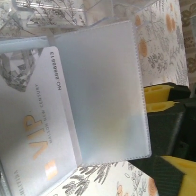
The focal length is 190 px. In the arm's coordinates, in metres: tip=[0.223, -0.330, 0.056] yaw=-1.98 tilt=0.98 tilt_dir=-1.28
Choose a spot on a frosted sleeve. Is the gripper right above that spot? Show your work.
Frosted sleeve: at (108, 93)
Going straight down, the gripper lands at: (46, 159)
Gap right in the image ≈ 0.032 m
Gap up in the image ≈ 0.040 m
Image right, in the arm's axes = (cos(yaw), sin(yaw)) = (cos(-1.98), sin(-1.98)) = (-0.398, -0.917)
Image up, in the arm's axes = (-sin(yaw), cos(yaw)) = (0.917, -0.398)
Move = gap right × image right + gap up × image up = 0.032 × (-0.398, -0.917) + 0.040 × (0.917, -0.398) = (0.024, -0.045) m
New position = tip + move = (0.223, -0.330) + (0.024, -0.045) = (0.247, -0.375) m
Distance to move = √(0.024² + (-0.045)²) = 0.051 m
Lined up (within 0.02 m)? 0.051 ≥ 0.02, so no
